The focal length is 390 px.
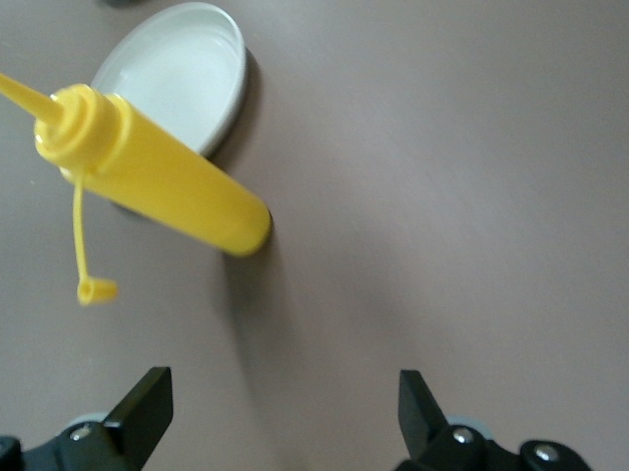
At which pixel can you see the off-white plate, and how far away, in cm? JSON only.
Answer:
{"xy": [177, 75], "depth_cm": 37.2}

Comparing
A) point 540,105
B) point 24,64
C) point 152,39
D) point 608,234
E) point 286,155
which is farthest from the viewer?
point 24,64

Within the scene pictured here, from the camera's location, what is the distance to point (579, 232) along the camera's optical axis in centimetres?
21.3

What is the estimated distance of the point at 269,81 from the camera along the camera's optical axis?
0.33m

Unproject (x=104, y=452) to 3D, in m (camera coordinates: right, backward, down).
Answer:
(-0.054, -0.098, 0.056)

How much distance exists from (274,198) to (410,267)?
117 millimetres

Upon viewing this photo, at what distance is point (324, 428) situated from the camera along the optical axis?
0.24 metres

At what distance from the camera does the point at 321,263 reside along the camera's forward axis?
10.67 inches

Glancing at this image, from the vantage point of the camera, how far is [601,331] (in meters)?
0.20

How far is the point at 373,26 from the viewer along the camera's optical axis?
30.1 centimetres

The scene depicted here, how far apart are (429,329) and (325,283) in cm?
7.4

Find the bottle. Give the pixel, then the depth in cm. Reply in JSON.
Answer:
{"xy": [153, 173], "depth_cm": 20.9}

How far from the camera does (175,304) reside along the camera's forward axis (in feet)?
1.03

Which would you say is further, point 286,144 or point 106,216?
point 106,216

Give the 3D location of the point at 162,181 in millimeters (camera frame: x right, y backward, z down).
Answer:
(-85, -216, -30)

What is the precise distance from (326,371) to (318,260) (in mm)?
74

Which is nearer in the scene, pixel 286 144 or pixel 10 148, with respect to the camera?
pixel 286 144

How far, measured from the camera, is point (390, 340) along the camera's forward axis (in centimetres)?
24.0

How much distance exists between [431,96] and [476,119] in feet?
0.12
